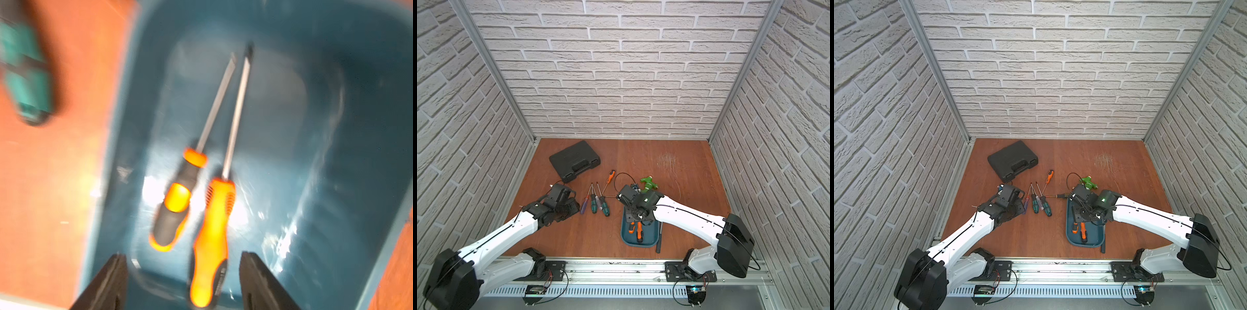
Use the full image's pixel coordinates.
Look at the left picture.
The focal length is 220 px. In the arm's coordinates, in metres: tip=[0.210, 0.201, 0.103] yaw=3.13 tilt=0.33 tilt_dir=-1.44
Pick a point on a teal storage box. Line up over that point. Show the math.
Teal storage box: at (387, 139)
Where the gripper would land: (194, 199)
Offset right in the picture ~ 0.113 m
Offset up in the picture ~ 0.049 m
Picture right, in the arm's axes = (cos(yaw), sin(yaw)) = (cos(3.13), sin(3.13)) = (-1.000, 0.012)
Picture up, in the arm's axes = (-sin(yaw), cos(yaw)) = (-0.012, -1.000)
Move = offset right * picture right + offset up * picture up = 0.113 * (-1.000, 0.012) + 0.049 * (-0.012, -1.000) = (-0.114, -0.048) m
Goal = tip + move = (0.210, 0.201) + (-0.114, -0.048) = (0.096, 0.153) m
Distance to move = sqrt((-0.114)**2 + (-0.048)**2) = 0.124 m
Lined up before the move (within 0.02 m)? 0.124 >= 0.02, so no
